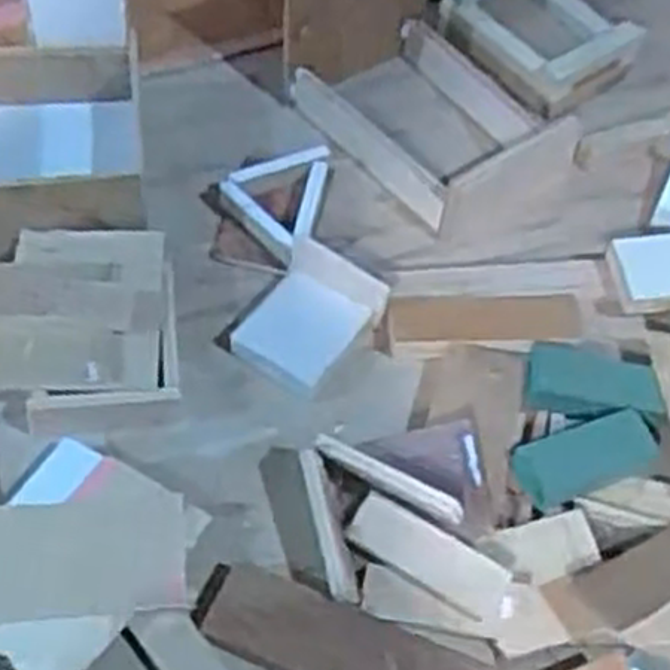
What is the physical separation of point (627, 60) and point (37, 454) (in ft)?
1.72

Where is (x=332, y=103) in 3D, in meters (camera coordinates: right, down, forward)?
(-0.002, -0.167, 0.823)

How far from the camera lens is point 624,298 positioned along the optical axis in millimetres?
723

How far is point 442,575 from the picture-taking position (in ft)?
1.94

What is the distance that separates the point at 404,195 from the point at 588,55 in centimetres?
19.0

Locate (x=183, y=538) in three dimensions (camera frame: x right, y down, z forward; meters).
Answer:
(-0.080, 0.108, 0.591)

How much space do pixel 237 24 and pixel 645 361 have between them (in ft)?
1.32

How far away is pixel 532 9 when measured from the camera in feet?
2.86

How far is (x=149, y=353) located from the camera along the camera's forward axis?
0.66 metres

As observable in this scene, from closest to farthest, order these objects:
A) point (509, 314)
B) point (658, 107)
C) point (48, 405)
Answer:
point (48, 405) → point (509, 314) → point (658, 107)

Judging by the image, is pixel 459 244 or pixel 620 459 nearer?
pixel 620 459

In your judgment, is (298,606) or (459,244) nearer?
(298,606)

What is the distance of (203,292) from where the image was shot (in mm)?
728

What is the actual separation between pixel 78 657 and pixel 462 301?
32.2 cm

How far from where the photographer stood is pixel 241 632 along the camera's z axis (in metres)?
0.57

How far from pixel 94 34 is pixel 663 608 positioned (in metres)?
0.53

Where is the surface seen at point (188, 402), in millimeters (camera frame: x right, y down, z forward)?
(-89, 41, 679)

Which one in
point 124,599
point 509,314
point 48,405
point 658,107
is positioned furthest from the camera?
point 658,107

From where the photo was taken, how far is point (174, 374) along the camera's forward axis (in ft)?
2.16

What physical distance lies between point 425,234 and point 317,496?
226 mm

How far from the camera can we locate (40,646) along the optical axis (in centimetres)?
55.7

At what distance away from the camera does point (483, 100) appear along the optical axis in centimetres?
83.6
